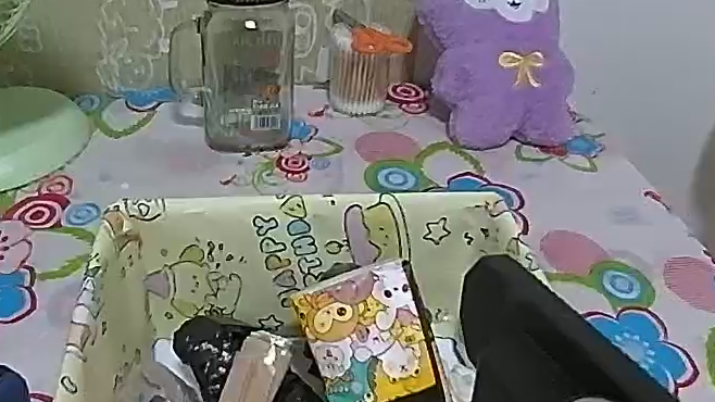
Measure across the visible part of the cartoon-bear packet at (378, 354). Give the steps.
Physical size ~ 5.0 cm
Endpoints: (318, 375), (431, 337)
Size in pixels = sqrt((431 - 318)**2 + (375 - 337)**2) = 119 px
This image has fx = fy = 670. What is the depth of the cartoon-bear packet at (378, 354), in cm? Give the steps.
Distance from the camera = focal length * physical size / size in pixels = 670 * 5.0 / 119 = 28.2 cm
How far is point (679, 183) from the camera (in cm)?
83.7
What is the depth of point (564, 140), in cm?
58.4
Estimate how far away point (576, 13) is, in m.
0.689
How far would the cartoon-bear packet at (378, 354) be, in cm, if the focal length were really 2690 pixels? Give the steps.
Distance from the camera = focal length * physical size / size in pixels = 2690 * 5.0 / 119 = 113.0 cm
